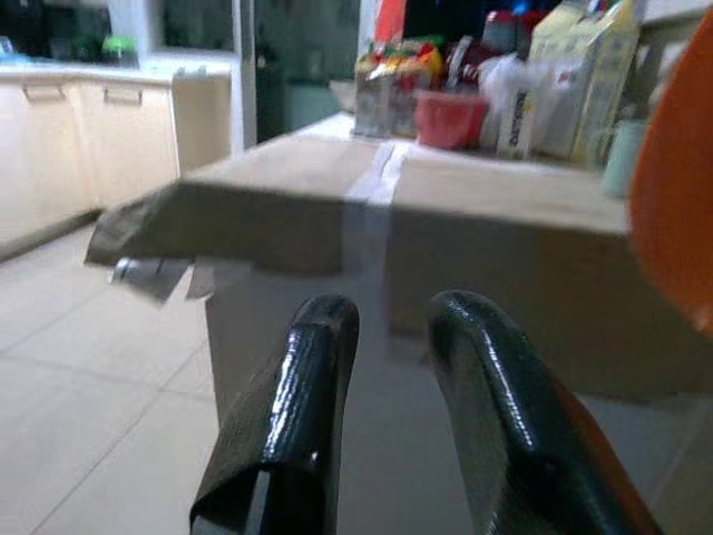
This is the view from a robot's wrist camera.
the spot at pixel 408,202 distance to camera - 43.9 cm
the spot at pixel 660,107 depth (from camera) - 24.8 cm
the spot at pixel 267,208 camera range - 45.9 cm
distance to the spot at pixel 410,66 minus distance to the spot at pixel 599,51 - 13.6 cm
